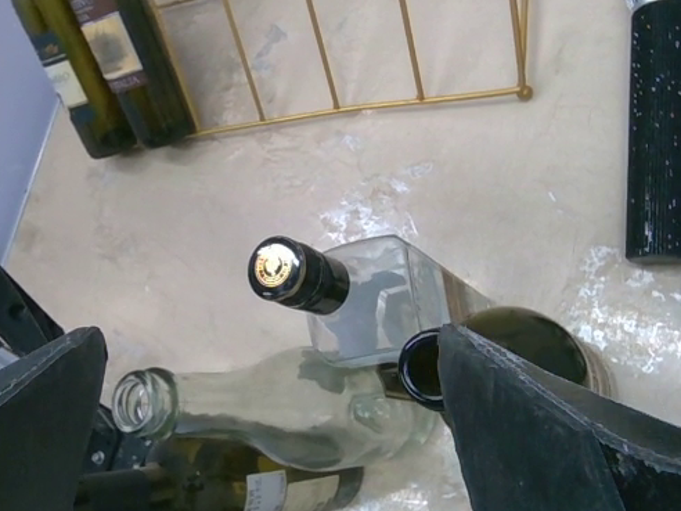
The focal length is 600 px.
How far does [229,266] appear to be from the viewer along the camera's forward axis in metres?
0.623

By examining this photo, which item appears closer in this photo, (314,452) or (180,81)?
(314,452)

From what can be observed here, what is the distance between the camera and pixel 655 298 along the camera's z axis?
44.6cm

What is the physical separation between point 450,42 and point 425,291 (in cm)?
31.8

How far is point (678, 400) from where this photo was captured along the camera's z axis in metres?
0.427

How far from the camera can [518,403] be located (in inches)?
4.05

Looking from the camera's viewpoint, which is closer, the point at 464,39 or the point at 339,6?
the point at 464,39

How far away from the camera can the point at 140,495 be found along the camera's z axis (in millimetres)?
314

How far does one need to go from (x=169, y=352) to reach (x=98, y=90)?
0.300 metres

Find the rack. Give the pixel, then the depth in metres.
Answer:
(339,33), 0.625 metres

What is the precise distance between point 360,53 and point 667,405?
1.327ft

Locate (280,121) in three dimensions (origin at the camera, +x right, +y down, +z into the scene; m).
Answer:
(-0.064, -0.141, 0.630)

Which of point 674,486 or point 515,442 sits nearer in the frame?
point 674,486

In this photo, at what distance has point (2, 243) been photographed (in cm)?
85.1

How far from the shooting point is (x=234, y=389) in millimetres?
300

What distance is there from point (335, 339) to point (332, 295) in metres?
0.048

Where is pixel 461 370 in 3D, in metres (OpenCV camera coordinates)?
(0.026, 0.025, 0.133)

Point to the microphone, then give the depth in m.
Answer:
[663, 117], 0.438 m

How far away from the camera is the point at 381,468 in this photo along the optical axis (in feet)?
1.655
